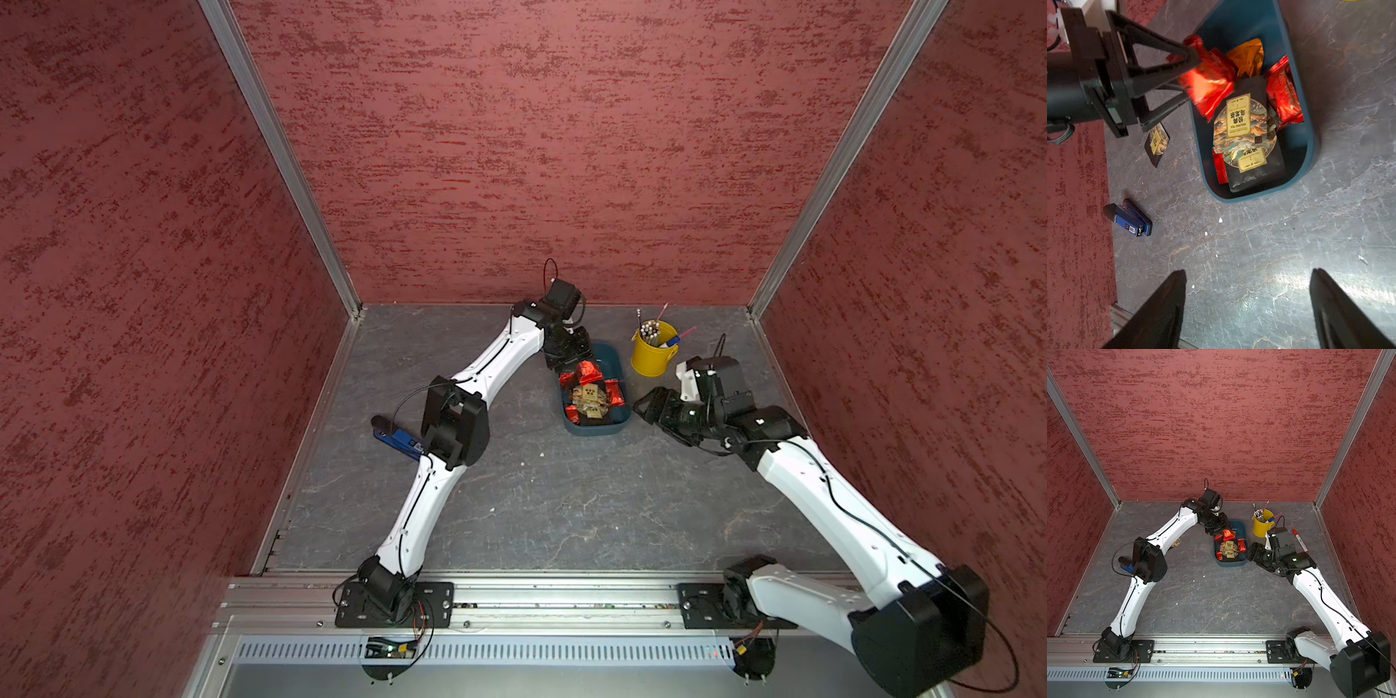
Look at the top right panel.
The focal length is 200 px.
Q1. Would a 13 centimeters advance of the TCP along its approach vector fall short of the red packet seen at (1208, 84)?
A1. yes

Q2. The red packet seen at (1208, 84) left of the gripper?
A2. yes

